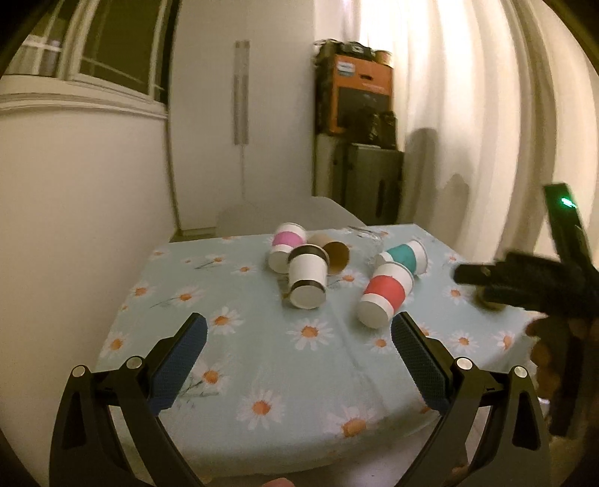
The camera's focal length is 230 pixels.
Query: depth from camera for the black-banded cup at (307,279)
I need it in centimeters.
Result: 34.1
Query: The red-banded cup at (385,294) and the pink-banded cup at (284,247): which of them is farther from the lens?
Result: pink-banded cup
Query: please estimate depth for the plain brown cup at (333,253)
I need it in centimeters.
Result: 43.0
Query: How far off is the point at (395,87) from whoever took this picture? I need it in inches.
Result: 43.8
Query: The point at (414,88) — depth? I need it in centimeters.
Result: 92.6
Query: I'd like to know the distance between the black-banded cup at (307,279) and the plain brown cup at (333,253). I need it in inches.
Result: 4.3
